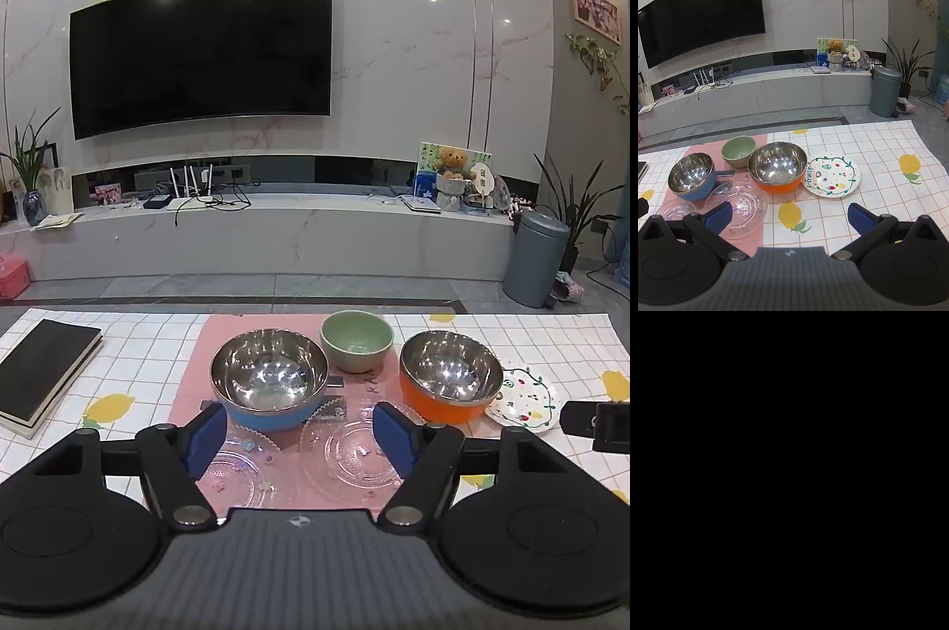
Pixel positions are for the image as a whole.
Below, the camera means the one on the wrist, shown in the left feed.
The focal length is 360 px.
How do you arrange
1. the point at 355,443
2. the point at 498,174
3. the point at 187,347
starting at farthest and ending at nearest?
the point at 498,174, the point at 187,347, the point at 355,443

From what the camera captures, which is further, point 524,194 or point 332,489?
point 524,194

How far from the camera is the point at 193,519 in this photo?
5.7 cm

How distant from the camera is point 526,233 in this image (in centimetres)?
134.6

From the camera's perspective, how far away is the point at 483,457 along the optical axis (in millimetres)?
84

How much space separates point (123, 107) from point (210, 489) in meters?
1.621

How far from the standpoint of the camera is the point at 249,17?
108.5 centimetres

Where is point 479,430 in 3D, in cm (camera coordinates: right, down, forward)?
(20.1, 13.9, 39.3)

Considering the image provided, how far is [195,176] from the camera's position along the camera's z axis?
1.508 m

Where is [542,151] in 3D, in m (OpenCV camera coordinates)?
(1.209, -0.867, 1.497)

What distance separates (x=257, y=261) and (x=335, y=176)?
56.3cm

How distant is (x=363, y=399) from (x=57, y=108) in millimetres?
1923

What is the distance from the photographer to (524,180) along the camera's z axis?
1.592 metres

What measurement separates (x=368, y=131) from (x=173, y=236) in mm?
985

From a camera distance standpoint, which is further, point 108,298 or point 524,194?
point 524,194

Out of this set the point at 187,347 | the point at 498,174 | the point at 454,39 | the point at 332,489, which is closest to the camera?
the point at 332,489

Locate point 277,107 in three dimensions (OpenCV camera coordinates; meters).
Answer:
(-0.146, -0.865, 1.321)

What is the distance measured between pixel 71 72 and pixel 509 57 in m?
2.070

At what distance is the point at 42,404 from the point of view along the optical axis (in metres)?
0.359

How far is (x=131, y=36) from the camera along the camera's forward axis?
1.060 m

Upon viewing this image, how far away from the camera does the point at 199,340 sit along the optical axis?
525 mm

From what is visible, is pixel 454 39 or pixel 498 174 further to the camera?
pixel 498 174

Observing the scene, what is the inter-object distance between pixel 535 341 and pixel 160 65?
5.366 ft
